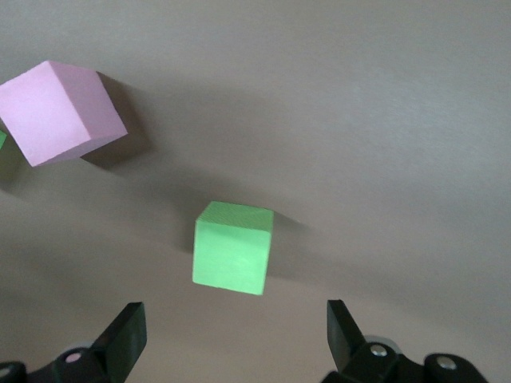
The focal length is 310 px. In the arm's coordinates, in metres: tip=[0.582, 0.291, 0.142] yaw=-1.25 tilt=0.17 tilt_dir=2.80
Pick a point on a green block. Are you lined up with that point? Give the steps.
Green block: at (231, 247)
Going straight down, the gripper lands at: (254, 241)
Gap right in the picture ≈ -0.019 m
Gap up in the picture ≈ -0.006 m
Picture right, in the arm's axes = (cos(yaw), sin(yaw)) = (cos(-1.25), sin(-1.25)) = (0.315, -0.949)
Picture up, in the arm's axes = (-sin(yaw), cos(yaw)) = (0.949, 0.315)
Move = gap right * picture right + gap up * picture up = -0.019 * (0.315, -0.949) + (-0.006) * (0.949, 0.315) = (-0.012, 0.016) m
Goal = tip + move = (0.582, 0.291) + (-0.012, 0.016) = (0.570, 0.307) m
Length of the move = sqrt((-0.012)^2 + 0.016^2) = 0.02000 m
Lined up (within 0.02 m)? 0.02000 >= 0.02, so no
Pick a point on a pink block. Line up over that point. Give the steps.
Pink block: at (61, 112)
Going straight down, the gripper lands at: (254, 241)
Gap right in the picture ≈ -0.147 m
Gap up in the picture ≈ 0.100 m
Picture right, in the arm's axes = (cos(yaw), sin(yaw)) = (cos(-1.25), sin(-1.25)) = (0.315, -0.949)
Picture up, in the arm's axes = (-sin(yaw), cos(yaw)) = (0.949, 0.315)
Move = gap right * picture right + gap up * picture up = -0.147 * (0.315, -0.949) + 0.100 * (0.949, 0.315) = (0.049, 0.171) m
Goal = tip + move = (0.582, 0.291) + (0.049, 0.171) = (0.631, 0.462) m
Length of the move = sqrt(0.049^2 + 0.171^2) = 0.178 m
Lined up before the move (within 0.02 m)? 0.178 >= 0.02, so no
